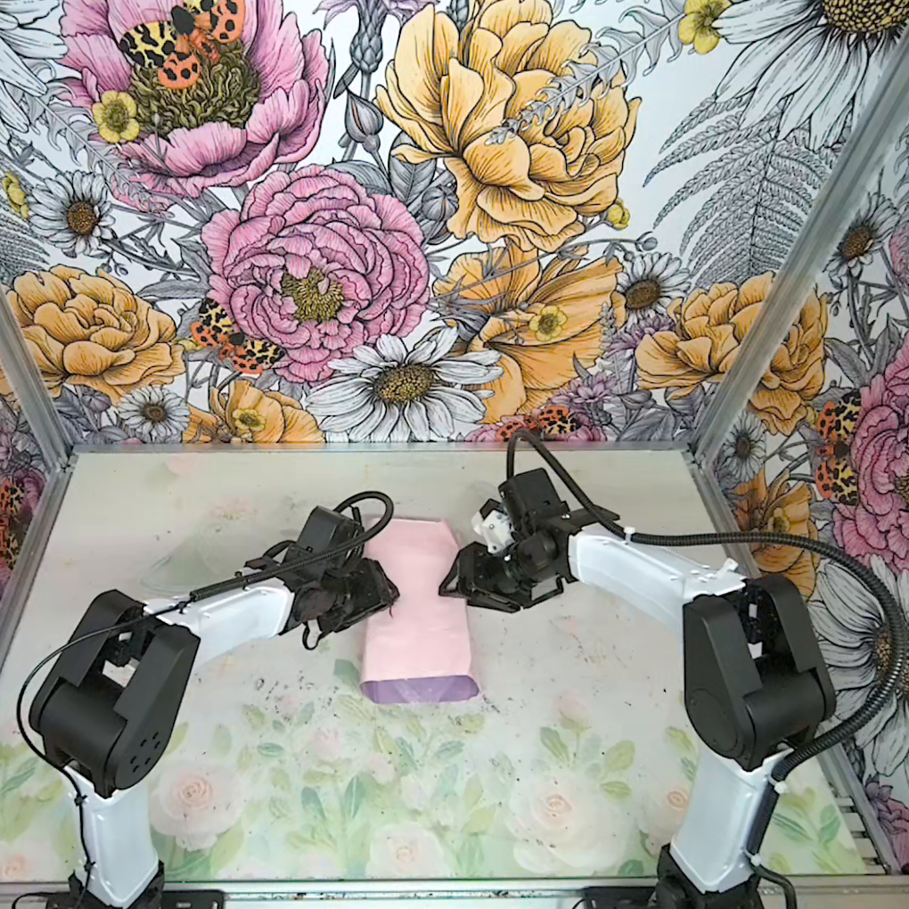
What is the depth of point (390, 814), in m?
0.83
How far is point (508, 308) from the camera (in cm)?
107.8
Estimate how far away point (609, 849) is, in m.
0.81
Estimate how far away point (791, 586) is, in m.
0.54
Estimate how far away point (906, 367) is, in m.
0.84
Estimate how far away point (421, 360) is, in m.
1.15
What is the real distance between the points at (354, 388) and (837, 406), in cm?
72.5
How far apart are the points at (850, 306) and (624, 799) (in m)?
0.73
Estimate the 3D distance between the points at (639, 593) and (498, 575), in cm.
24.1
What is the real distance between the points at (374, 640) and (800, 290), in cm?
81.9
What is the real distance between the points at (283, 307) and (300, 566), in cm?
48.7
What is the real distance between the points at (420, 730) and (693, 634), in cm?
45.3
